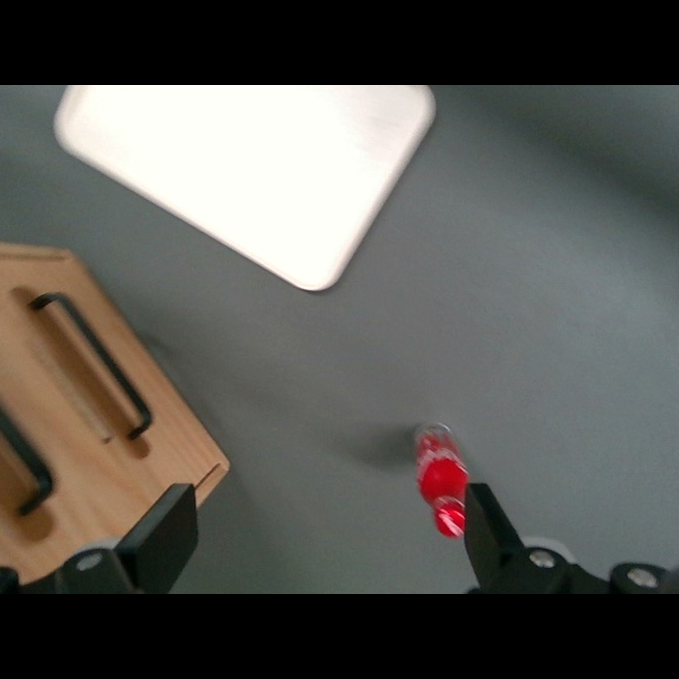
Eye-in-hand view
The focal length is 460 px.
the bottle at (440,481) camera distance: 44.6cm.
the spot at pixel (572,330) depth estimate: 53.1cm.
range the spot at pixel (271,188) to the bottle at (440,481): 37.6cm.
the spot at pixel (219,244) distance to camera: 55.9cm.
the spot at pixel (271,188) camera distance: 54.1cm.
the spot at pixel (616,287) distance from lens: 51.7cm.
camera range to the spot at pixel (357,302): 55.4cm.
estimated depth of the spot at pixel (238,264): 56.2cm.
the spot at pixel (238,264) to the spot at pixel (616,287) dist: 44.9cm.
